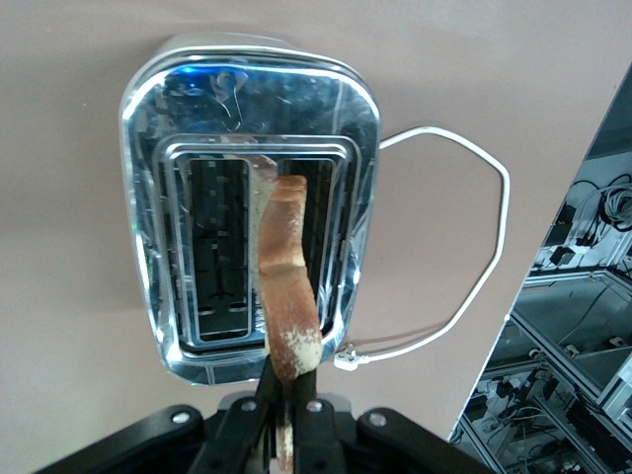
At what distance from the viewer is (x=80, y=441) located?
0.545 metres

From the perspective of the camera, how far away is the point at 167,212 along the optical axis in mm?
223

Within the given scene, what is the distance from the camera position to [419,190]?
48.6cm

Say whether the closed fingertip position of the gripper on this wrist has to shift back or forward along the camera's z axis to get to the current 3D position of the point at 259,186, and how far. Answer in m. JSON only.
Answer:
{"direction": "forward", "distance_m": 0.057}

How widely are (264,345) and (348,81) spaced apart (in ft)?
0.652

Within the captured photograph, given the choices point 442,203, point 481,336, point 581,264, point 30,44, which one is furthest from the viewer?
point 581,264

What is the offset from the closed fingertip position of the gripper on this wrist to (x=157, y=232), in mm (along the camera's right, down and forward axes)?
(-85, -63, 64)

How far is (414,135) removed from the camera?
446mm

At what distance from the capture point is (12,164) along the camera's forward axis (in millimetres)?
344

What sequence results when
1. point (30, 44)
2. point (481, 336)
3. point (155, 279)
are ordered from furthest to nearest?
1. point (481, 336)
2. point (30, 44)
3. point (155, 279)

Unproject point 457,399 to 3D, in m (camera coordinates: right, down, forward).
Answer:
(0.287, 0.331, 0.782)

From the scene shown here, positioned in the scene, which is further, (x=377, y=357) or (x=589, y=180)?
(x=589, y=180)

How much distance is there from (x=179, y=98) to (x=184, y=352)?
0.590ft

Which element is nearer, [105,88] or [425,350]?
[105,88]

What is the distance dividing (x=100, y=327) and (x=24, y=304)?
81 millimetres

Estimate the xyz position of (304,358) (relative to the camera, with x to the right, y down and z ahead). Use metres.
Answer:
(-0.005, 0.043, 0.135)

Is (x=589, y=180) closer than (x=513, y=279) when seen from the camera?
No

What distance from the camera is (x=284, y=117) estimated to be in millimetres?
213

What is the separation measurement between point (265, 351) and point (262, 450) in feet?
0.607

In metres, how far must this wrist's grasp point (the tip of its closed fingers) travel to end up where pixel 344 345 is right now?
0.449

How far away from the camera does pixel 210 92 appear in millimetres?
196

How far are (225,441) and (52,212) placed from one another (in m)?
0.376

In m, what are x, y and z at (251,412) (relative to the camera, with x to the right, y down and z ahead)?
(-0.020, 0.052, 0.114)

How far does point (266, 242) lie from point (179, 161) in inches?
3.41

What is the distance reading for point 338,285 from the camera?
0.952 ft

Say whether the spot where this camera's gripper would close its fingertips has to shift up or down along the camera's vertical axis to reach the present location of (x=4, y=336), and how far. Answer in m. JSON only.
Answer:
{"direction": "down", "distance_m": 0.050}

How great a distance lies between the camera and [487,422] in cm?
228.0
